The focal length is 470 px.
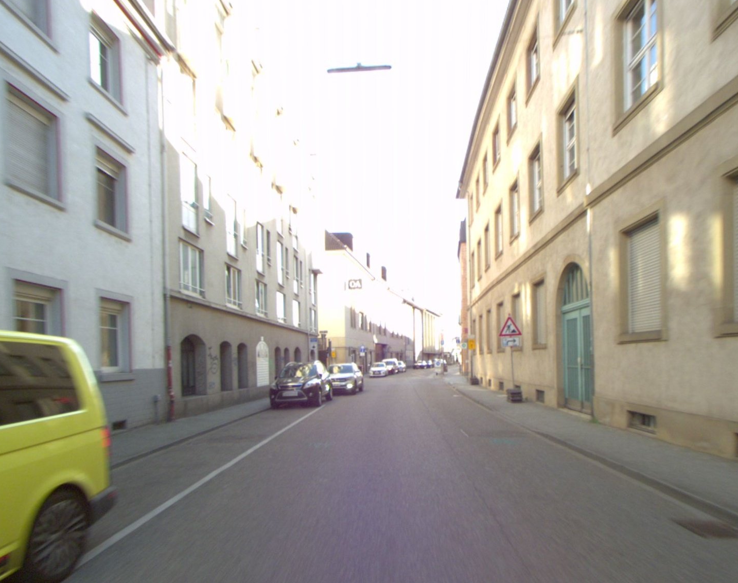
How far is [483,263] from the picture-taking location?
25794 millimetres

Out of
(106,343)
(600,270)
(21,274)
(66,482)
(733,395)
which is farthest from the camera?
(106,343)

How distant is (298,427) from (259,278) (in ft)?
33.3

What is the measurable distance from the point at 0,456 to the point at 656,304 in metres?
9.25

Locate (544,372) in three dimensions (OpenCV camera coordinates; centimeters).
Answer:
(551, 256, 1424)

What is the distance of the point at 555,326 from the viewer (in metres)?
13.3

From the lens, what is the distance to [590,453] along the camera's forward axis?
7.53 meters

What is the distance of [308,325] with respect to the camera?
30.2 meters

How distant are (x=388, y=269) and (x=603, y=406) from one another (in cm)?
6285

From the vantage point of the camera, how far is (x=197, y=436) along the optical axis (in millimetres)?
10970

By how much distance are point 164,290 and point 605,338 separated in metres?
10.8

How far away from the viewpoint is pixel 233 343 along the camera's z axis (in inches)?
685

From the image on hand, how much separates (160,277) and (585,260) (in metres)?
10.6

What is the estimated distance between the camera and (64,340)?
877cm

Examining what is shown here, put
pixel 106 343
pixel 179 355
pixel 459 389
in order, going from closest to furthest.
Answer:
pixel 106 343, pixel 179 355, pixel 459 389

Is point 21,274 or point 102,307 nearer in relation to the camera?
point 21,274

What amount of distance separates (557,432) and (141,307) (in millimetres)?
10156

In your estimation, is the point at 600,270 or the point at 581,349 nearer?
the point at 600,270

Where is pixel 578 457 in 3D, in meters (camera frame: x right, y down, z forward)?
(3.54, 2.77, 7.39)

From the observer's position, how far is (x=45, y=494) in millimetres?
3283

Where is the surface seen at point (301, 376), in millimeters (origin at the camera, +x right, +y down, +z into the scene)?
(-2751, 3623, 19444)

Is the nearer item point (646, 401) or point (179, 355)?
point (646, 401)

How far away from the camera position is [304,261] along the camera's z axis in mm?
30352
